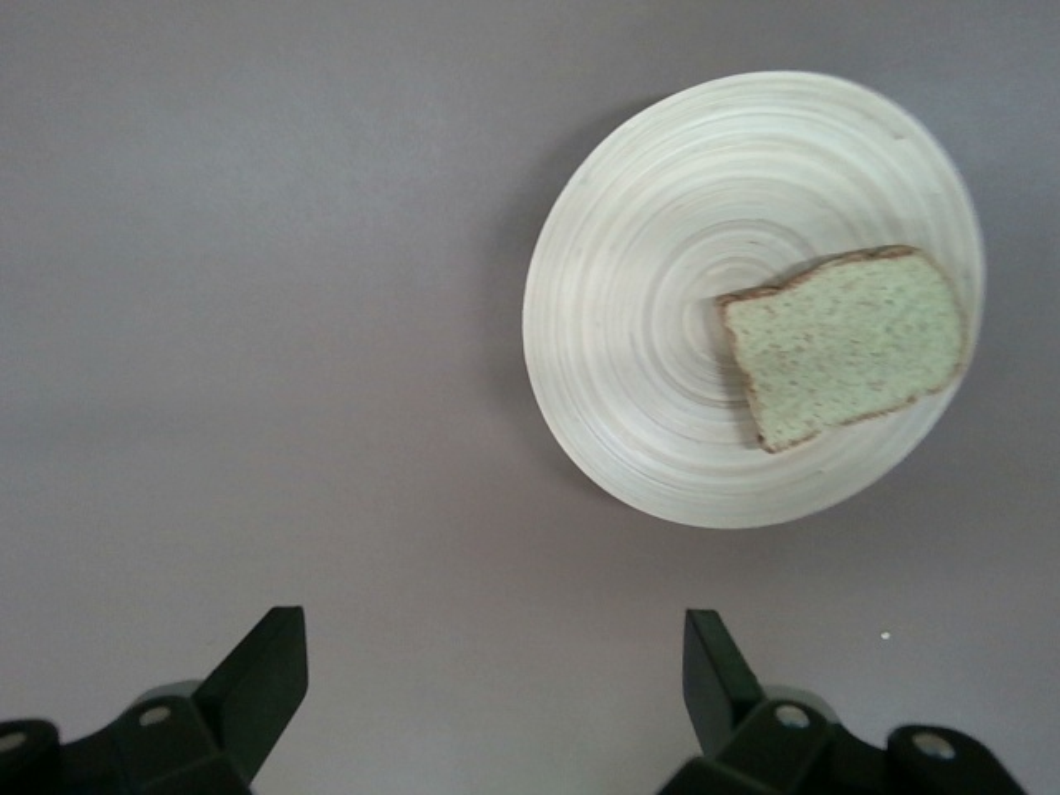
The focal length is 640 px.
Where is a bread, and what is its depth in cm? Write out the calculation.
Position in the image: (840, 346)
Opposite edges: (821, 263), (874, 417)
Span in the image = √((874 - 821)² + (417 - 263)²) = 163 px
Actual span ≈ 11.1 cm
Depth = focal length × actual span / span in the image = 640 × 11.1 / 163 = 43.6 cm
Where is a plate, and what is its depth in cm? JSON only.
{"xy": [756, 174], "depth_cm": 41.4}
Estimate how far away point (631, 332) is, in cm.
45.4
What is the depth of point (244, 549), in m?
0.514
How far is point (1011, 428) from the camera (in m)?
0.493
